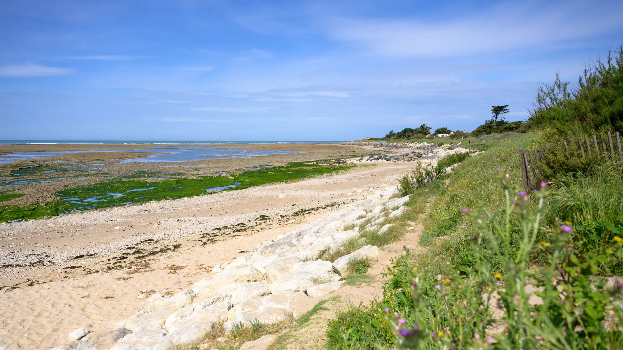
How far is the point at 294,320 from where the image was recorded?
4.05 metres

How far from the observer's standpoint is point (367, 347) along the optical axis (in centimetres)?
294

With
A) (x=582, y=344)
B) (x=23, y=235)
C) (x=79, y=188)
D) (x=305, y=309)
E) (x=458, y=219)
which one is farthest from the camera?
(x=79, y=188)

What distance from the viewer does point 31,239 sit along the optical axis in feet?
37.7

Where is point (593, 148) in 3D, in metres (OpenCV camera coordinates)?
(4.83, -0.46, 5.58)

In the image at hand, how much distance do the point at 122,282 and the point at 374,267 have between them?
6386mm

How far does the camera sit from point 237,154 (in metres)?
55.9

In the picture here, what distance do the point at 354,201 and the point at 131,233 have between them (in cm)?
943

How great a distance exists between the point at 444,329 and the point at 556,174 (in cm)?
492

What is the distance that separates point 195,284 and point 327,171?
2272 centimetres

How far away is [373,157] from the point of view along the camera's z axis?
131ft

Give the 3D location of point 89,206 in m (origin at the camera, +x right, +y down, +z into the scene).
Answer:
(-11.30, 1.63, 16.58)

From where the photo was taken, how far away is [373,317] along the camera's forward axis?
3.29 metres

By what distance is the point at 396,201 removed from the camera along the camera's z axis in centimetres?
1002

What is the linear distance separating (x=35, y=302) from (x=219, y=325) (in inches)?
208

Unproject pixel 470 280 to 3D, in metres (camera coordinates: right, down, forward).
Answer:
(1.18, 0.78, 2.41)

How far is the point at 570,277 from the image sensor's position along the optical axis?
1.90 m

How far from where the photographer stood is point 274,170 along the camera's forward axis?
1231 inches

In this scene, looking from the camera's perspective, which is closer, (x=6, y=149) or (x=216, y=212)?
(x=216, y=212)

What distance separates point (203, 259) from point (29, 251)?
6.02 metres

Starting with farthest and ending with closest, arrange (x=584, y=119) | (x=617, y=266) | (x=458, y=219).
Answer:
(x=584, y=119) > (x=458, y=219) > (x=617, y=266)

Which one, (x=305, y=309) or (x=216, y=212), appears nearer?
(x=305, y=309)

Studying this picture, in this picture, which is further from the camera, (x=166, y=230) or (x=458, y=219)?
(x=166, y=230)
